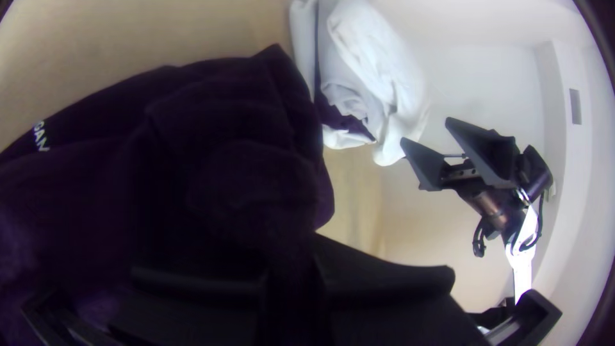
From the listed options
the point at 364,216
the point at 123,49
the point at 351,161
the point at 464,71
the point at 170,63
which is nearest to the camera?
the point at 123,49

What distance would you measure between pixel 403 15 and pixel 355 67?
690 millimetres

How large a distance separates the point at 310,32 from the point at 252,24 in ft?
0.277

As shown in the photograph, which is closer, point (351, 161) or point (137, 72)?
point (137, 72)

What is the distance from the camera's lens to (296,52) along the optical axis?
241mm

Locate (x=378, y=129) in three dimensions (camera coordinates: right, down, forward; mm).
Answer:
(135, -74, 321)

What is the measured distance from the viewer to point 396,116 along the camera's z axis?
275mm

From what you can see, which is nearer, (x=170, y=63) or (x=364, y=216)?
(x=170, y=63)

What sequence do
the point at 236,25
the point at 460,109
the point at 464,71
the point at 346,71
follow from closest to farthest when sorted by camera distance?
the point at 236,25 → the point at 346,71 → the point at 464,71 → the point at 460,109

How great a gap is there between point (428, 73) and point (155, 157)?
3.071ft

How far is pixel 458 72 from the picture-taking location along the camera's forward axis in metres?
0.594

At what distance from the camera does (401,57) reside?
24.6 centimetres

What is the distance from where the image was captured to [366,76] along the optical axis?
0.749ft

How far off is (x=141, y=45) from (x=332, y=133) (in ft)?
0.787

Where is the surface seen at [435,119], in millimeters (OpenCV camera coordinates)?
(632, -255, 804)

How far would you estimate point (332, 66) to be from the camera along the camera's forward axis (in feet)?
0.725

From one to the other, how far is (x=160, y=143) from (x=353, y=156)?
0.340 meters

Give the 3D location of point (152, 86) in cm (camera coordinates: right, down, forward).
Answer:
(-8.2, -5.3, 10.3)

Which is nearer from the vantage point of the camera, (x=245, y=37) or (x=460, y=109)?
(x=245, y=37)

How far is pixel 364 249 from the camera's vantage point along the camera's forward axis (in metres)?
0.451

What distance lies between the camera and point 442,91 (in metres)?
0.697

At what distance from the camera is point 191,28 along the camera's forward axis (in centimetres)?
13.4

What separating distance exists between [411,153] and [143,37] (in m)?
0.274
